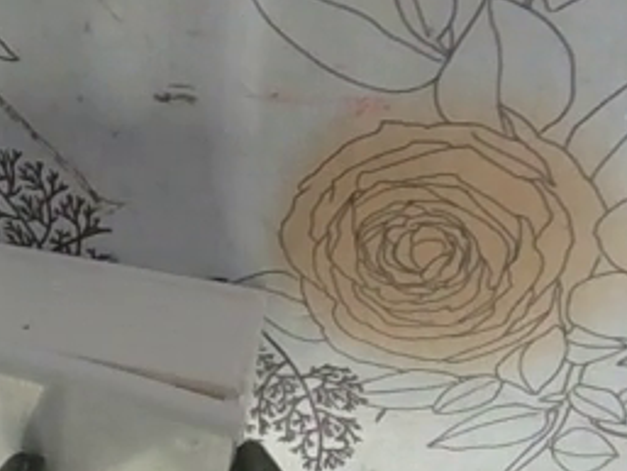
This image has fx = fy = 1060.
(1) At what distance from the camera does the surface at (40,308) appear?
Solution: I'd estimate 5.4in.
(2) Based on this photo, what's the distance between the surface at (598,316) and the surface at (491,384)?
Solution: Roughly 0.7in in a straight line.
(3) I need the actual distance from the surface at (40,308) to the surface at (193,159), not the on-screen one.
Solution: About 1.1in, straight-line.
(4) Work out how far the surface at (598,316) is from the camera's viewpoint.
Solution: Roughly 5.8in from the viewpoint.
(5) Camera-to-surface at (520,289) range?
Solution: Its depth is about 5.7in.
